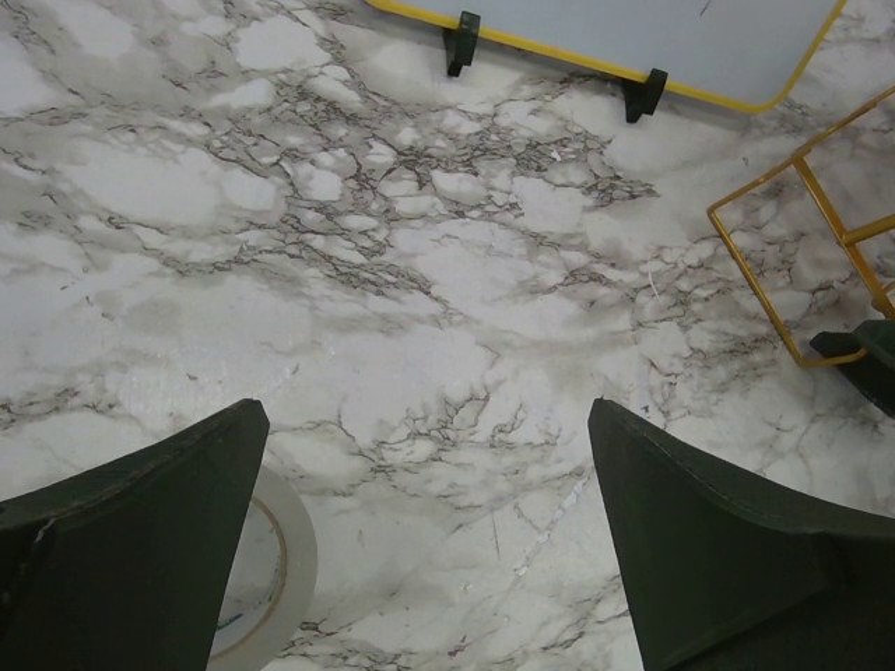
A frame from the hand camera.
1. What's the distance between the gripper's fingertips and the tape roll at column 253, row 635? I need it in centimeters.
17.4 centimetres
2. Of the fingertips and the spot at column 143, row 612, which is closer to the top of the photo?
the fingertips
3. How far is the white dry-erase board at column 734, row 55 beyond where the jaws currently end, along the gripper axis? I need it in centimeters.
34.6 centimetres
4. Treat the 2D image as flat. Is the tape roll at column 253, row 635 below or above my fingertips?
below
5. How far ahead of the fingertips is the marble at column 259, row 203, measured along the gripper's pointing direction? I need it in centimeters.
19.5 centimetres
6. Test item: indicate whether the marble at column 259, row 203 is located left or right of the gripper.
left
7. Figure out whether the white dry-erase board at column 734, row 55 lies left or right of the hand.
right
